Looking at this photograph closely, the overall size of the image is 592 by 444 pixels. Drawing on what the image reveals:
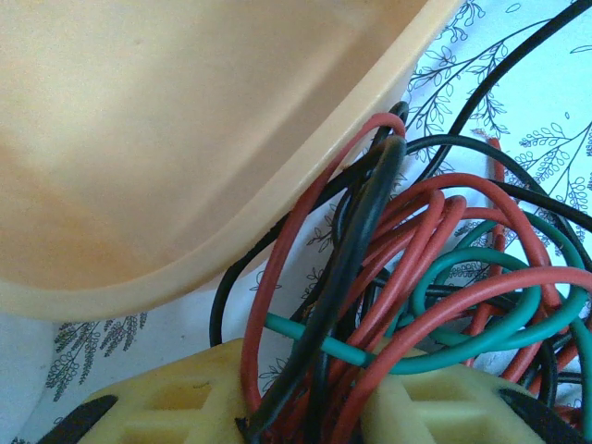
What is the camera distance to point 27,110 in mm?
157

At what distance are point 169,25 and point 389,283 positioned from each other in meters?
0.16

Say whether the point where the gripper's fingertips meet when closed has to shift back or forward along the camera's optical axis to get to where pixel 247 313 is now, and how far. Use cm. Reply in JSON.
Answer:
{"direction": "forward", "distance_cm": 3.3}

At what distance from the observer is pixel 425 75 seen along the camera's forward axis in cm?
14.6

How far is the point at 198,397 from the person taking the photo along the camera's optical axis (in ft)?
0.23

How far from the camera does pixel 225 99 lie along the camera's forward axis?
5.84 inches

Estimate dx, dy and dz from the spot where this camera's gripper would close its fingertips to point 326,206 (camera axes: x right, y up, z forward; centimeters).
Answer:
(0.8, 4.0, 4.0)

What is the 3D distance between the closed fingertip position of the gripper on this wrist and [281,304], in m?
0.03

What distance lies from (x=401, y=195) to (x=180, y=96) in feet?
0.35

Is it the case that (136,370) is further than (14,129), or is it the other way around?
(14,129)

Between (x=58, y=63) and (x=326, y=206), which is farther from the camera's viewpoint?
(x=58, y=63)

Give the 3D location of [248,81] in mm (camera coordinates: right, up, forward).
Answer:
(-21, 58, 149)

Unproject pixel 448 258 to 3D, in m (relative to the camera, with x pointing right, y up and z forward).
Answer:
(0.042, -0.010, 0.100)

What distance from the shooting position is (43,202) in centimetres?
13.2

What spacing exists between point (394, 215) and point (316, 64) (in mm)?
85

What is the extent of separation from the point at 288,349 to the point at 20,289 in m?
0.08

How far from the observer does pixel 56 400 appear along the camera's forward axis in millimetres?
125

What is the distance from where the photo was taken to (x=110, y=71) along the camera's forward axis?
0.16 meters

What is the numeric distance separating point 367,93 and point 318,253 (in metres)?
0.07

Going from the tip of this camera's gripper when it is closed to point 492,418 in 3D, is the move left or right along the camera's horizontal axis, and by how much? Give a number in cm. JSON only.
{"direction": "right", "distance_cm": 2.9}

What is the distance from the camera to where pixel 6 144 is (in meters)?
0.15

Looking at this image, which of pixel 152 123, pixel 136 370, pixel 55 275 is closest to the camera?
pixel 55 275

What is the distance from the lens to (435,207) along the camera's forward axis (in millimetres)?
78

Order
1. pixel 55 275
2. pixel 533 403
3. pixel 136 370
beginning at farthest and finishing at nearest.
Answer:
pixel 136 370 > pixel 55 275 > pixel 533 403

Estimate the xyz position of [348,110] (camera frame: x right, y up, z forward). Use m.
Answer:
(0.010, 0.022, 0.070)

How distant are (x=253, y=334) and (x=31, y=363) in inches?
4.28
